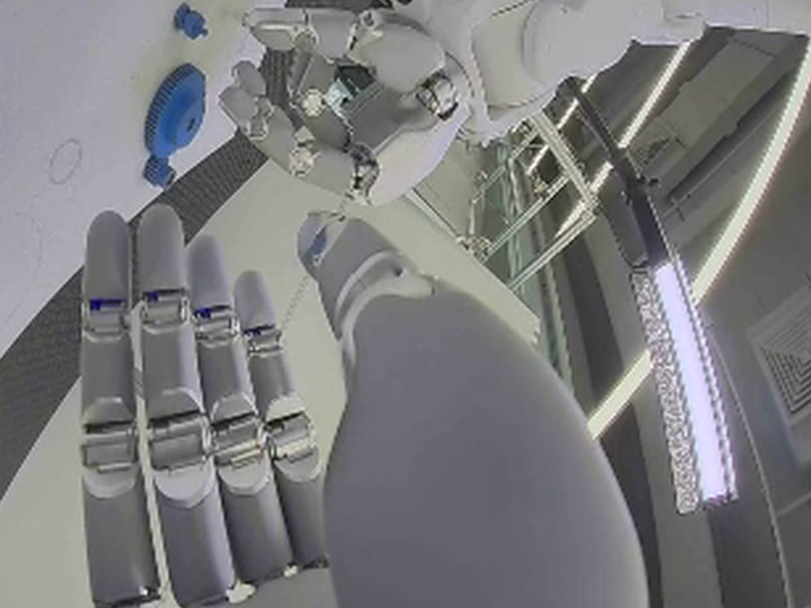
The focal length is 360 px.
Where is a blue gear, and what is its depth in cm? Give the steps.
Pixel: (175, 117)
Opposite edges: (161, 156), (191, 66)
Apparent span = √((191 - 161)² + (156 - 66)²) = 95 px
True span ≈ 5.8 cm
Depth = focal length · true span / apparent span = 360 · 5.8 / 95 = 22.0 cm
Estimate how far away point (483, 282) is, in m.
1.333
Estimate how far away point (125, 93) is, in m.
0.169
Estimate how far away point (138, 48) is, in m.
0.156
